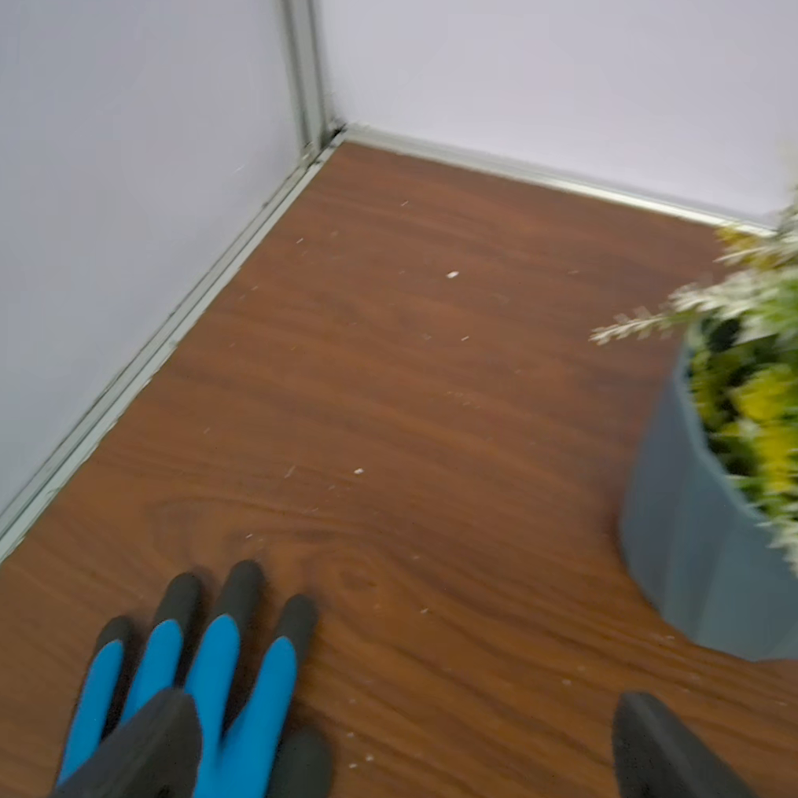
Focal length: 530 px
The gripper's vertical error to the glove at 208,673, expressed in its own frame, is 122 mm down.
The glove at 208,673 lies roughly 177 mm from the fingertips.
